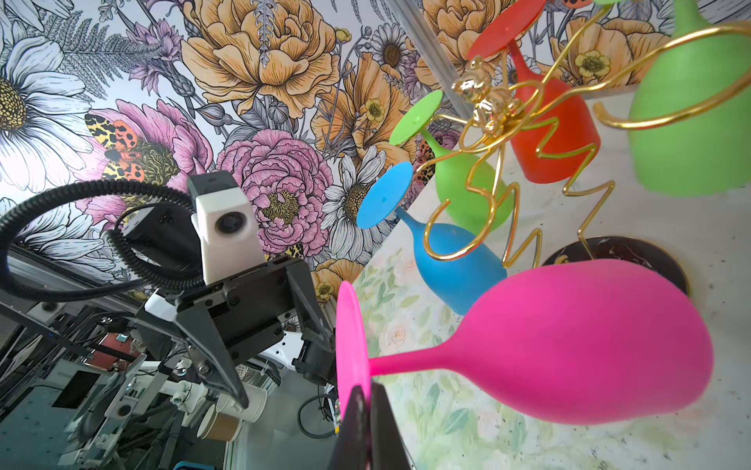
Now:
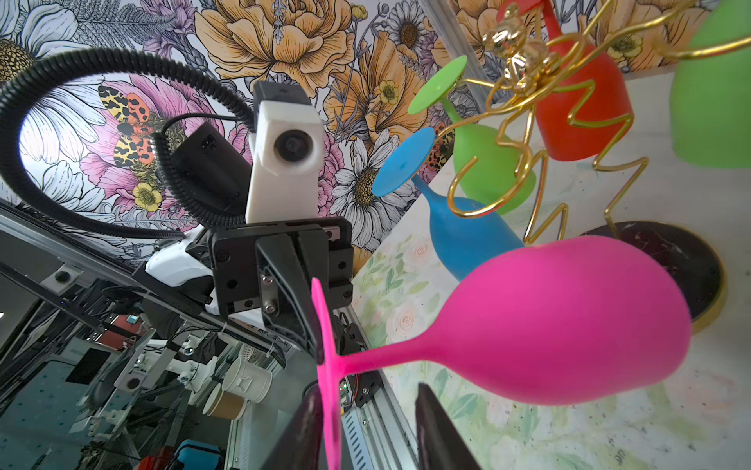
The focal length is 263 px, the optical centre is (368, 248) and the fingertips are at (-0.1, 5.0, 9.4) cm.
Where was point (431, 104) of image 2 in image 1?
[411, 137]
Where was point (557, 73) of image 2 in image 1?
[522, 117]
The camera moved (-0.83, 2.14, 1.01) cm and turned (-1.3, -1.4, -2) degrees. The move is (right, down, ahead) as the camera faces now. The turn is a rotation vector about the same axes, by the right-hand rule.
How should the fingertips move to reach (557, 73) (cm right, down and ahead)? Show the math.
In image 1: (522, 117)
Lens distortion: small
Corrected for the turn = (522, 117) rotated by (1.3, 1.4, 2) degrees = (537, 113)
Shift in y = 113 - 73 = 40 px
Pixels from centre = 113 - 248 = -135 px
Depth = (focal length * move down - pixels from centre * move ahead) / shift = (263 * 2.14 - (-135) * 1.01) / 40 = (562.82 - (-136.35)) / 40 = 699.17 / 40 = 17.5 cm
Right of the camera: about 12.6 cm
Down from the camera: about -10.9 cm
From the fingertips = (right, down, depth) - fingertips = (12.6, -10.9, 17.5) - (-0.1, 5.0, 9.4) = (12.7, -15.9, 8.1) cm
If I closed now, would that point be between the fingertips? no
